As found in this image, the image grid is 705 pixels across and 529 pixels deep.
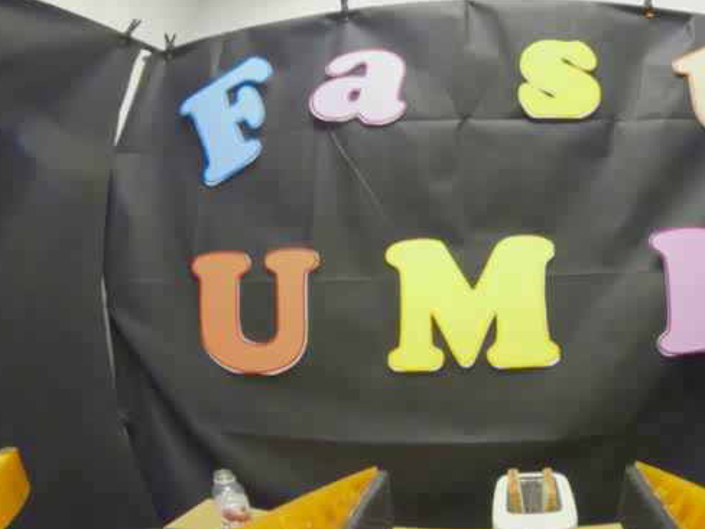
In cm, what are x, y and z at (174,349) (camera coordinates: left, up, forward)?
(43.5, -21.0, 103.3)

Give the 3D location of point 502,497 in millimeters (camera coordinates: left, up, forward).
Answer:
(-206, -408, 605)

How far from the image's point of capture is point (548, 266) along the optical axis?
90.4 cm

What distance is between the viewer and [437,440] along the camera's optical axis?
2.896ft

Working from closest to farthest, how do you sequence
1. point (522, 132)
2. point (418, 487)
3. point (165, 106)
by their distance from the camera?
point (418, 487)
point (522, 132)
point (165, 106)

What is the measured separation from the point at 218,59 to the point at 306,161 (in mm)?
492

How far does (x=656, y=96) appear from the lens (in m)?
0.905

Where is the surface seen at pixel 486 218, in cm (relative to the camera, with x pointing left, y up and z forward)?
(-28.1, 11.2, 96.0)

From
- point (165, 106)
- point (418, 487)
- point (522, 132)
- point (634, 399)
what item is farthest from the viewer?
point (165, 106)

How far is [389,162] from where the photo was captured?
1032 mm

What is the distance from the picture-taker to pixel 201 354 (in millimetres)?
1040

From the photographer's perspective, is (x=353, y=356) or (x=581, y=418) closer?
(x=581, y=418)

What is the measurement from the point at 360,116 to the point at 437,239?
39.0 cm

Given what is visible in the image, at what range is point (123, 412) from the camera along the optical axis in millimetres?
1036

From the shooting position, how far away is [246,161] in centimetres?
110.7

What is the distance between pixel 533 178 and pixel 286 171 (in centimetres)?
56.8

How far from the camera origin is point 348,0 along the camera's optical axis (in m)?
1.195

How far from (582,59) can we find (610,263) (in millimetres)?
614

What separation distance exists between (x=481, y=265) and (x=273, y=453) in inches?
26.15

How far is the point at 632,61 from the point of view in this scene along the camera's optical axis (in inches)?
37.28

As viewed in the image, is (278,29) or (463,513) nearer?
(463,513)

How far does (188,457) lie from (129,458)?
0.175 metres
